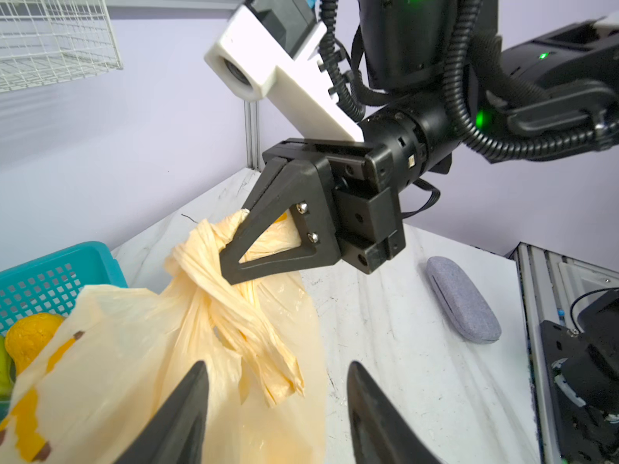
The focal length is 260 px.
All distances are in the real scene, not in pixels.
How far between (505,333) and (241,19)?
1.785 feet

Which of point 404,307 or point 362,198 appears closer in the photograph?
point 362,198

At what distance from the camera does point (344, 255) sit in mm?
173

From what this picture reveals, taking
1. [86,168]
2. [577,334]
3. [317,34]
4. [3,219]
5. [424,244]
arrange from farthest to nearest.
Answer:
[424,244] → [577,334] → [86,168] → [3,219] → [317,34]

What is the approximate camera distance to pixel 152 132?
0.51 metres

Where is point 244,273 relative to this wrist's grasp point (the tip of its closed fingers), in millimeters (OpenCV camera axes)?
(-28, -26, 60)

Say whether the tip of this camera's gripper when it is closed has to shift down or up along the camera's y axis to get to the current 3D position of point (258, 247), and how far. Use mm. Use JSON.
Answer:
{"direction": "up", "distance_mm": 41}

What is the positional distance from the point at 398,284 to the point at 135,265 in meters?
0.50

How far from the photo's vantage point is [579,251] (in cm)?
60.9

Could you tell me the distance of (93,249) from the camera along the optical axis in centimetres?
34.7

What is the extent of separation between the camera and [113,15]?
0.38 meters

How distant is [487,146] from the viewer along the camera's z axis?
0.17 m

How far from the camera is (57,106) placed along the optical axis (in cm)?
35.7

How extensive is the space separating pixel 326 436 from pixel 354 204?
0.30 meters

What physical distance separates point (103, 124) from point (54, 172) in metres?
0.11

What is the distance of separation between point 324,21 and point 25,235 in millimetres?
528

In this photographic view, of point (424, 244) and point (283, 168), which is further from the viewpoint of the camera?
point (424, 244)

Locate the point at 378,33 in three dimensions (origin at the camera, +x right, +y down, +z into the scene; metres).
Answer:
(0.041, -0.113, 0.162)

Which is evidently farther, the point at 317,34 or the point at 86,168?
the point at 86,168

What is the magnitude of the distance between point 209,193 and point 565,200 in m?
0.77

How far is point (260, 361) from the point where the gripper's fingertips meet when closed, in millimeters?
47

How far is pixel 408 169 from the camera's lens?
181 mm

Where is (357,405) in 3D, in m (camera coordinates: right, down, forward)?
(0.014, 0.051, 0.085)

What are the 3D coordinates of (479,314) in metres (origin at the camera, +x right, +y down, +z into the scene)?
(0.259, 0.120, 0.438)

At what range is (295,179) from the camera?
0.14 meters

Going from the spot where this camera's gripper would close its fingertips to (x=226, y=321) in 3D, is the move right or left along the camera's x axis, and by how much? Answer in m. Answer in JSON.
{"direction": "left", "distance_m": 0.031}

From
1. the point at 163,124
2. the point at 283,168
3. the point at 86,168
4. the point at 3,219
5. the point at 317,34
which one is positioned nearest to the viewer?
the point at 317,34
